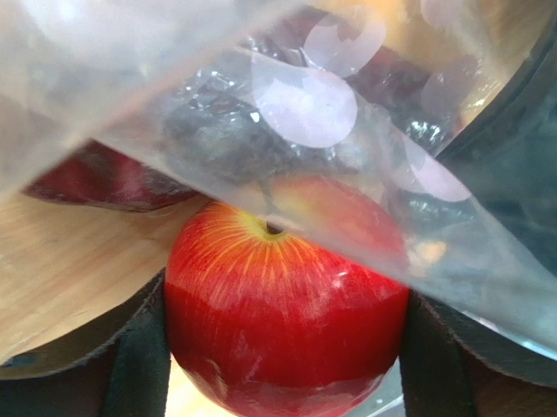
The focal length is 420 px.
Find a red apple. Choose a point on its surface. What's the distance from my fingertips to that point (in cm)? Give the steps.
Where the fingertips would meet: at (290, 283), depth: about 14.9 cm
Red apple: at (287, 318), depth: about 10.5 cm
Forward = object depth - fingertip depth = 10.5 - 14.9 = -4.4 cm
Right of the fingertips: about -0.1 cm
Down from the fingertips: about 0.3 cm
Distance = sqrt(forward^2 + right^2 + down^2) = sqrt((-4.4)^2 + (-0.1)^2 + 0.3^2) = 4.4 cm
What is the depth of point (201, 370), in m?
0.11
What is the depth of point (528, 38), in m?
0.25
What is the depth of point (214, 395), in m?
0.12
